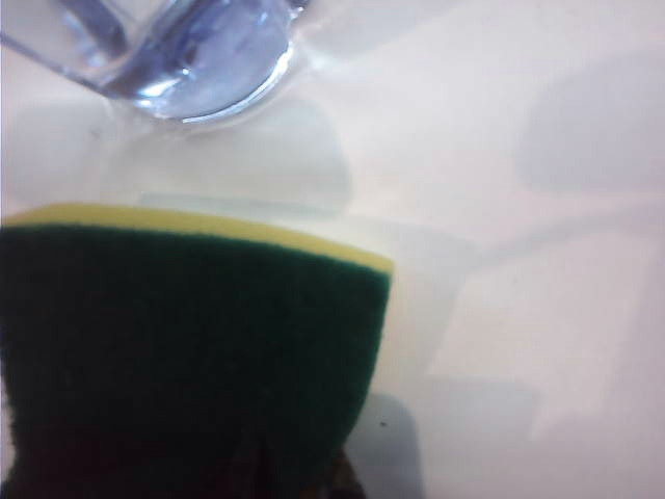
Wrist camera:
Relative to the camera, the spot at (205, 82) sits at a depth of 9.7 centimetres.
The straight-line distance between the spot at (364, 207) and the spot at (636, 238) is 5.6 centimetres.
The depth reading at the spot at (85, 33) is 11.6 centimetres.
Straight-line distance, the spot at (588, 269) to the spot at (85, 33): 12.8 centimetres.
